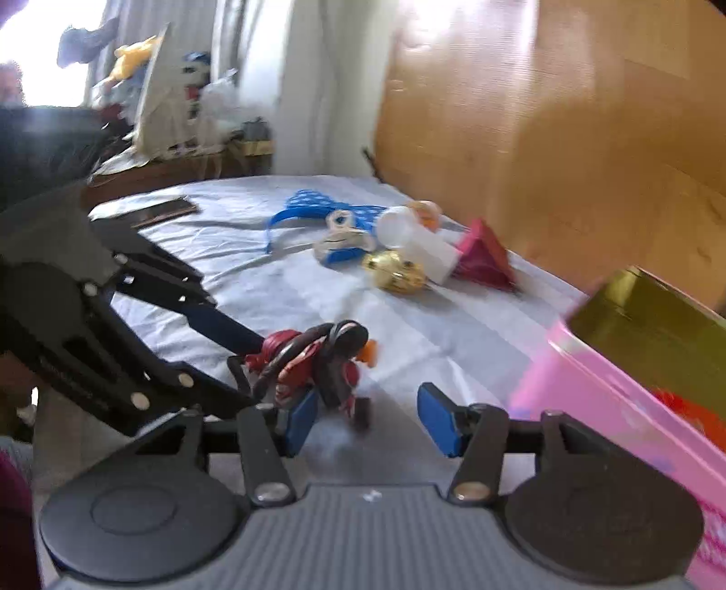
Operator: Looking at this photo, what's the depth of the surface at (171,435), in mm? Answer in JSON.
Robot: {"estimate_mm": 71}
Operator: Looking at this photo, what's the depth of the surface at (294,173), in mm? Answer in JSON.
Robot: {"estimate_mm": 824}
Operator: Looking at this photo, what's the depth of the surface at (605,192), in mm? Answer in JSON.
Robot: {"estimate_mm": 332}
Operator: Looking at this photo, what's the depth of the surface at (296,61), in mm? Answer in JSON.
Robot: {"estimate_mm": 661}
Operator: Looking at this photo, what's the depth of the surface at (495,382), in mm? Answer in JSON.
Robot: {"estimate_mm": 205}
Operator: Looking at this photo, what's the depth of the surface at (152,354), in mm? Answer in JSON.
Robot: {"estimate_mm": 115}
